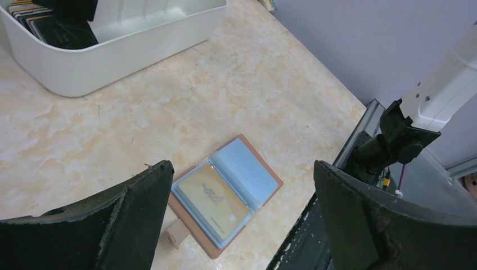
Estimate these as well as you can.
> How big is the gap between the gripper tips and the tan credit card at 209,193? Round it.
17 centimetres
